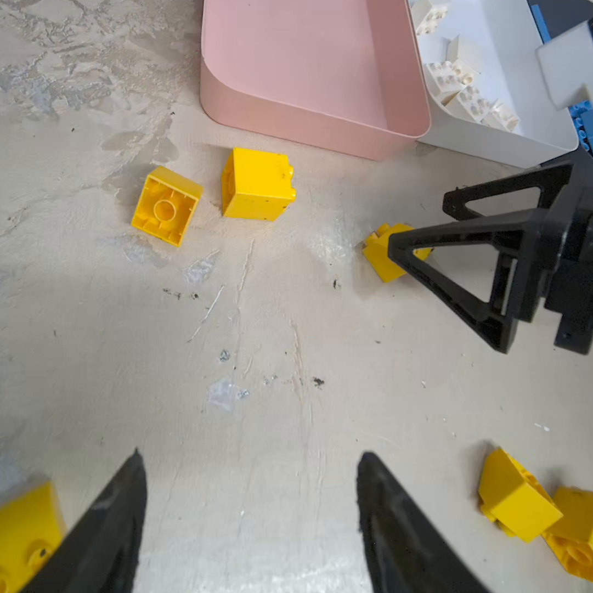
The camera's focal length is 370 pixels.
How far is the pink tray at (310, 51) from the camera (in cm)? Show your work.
Real span ≈ 18.7 cm
Opposite edges: (202, 49), (417, 49)
Apparent span = 417 - 202 = 215 px
Depth = focal length · real span / apparent span = 370 · 18.7 / 215 = 32.2 cm
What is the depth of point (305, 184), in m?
0.283
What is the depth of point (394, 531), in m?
0.075
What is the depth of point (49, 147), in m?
0.228
